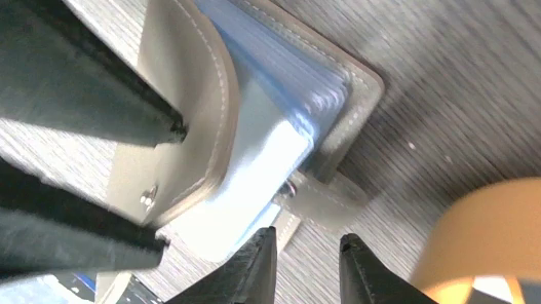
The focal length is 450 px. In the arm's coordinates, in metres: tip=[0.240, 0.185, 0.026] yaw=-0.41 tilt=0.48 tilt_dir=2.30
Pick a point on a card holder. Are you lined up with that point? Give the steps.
Card holder: at (273, 93)
Spot straight below the gripper: (324, 213)
Offset right in the picture ~ -0.013 m
Offset up in the picture ~ 0.048 m
Picture right, in the arm's axes = (cos(yaw), sin(yaw)) = (cos(-0.41), sin(-0.41)) = (0.917, -0.399)
Picture up, in the arm's axes = (-sin(yaw), cos(yaw)) = (0.399, 0.917)
Move = offset right * picture right + offset up * picture up = -0.013 * (0.917, -0.399) + 0.048 * (0.399, 0.917) = (0.007, 0.049) m
Goal = tip + move = (0.240, 0.185) + (0.007, 0.049) = (0.247, 0.234) m
Length of the move = sqrt(0.007**2 + 0.049**2) = 0.049 m
Lined up (within 0.02 m)? 0.049 >= 0.02, so no
